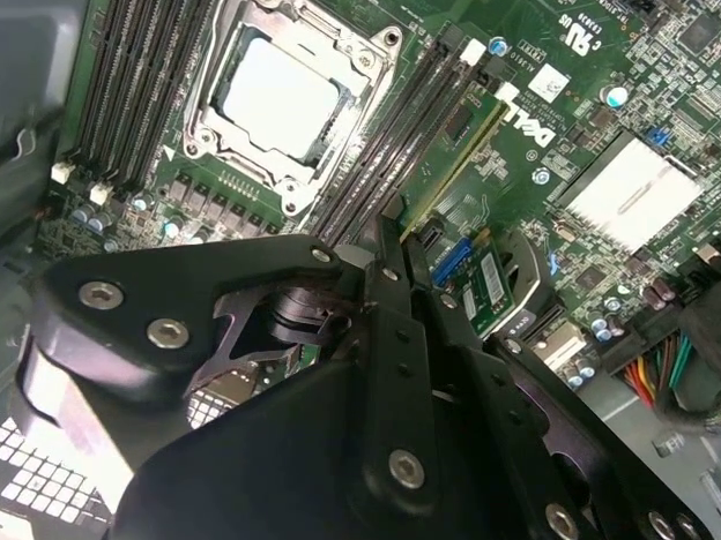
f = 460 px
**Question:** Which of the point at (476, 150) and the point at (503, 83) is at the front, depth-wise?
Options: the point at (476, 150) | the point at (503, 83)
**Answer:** the point at (503, 83)

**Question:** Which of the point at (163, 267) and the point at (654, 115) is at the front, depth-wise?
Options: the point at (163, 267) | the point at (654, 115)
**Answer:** the point at (163, 267)

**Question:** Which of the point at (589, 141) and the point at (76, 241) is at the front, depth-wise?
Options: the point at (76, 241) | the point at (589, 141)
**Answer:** the point at (589, 141)

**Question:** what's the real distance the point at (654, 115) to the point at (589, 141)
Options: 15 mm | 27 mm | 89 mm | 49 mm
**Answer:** 27 mm

